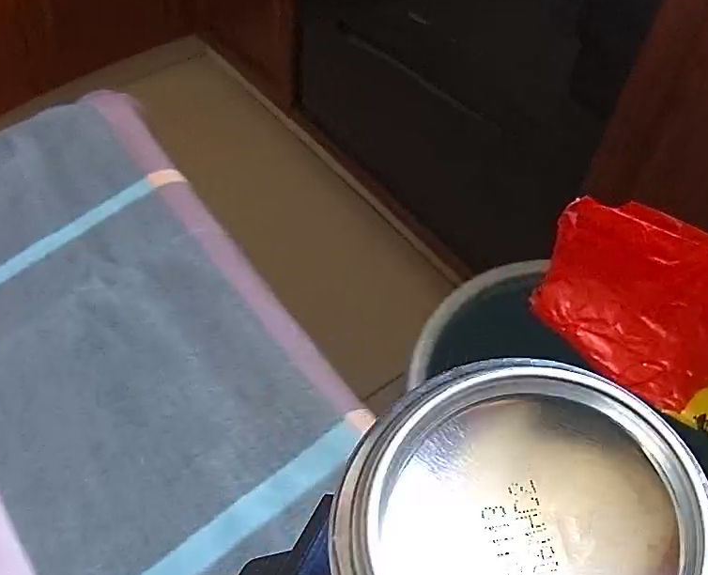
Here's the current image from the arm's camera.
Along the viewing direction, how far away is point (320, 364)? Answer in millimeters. It's about 270 millimeters away.
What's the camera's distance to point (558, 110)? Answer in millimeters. The camera is 560 millimeters from point (558, 110).
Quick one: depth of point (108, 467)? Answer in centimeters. 23.2 centimeters, roughly.
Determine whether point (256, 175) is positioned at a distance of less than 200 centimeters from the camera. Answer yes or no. Yes.
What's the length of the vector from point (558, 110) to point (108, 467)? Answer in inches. Around 20.8 inches, point to point.
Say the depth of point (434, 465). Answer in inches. That's 3.3 inches.
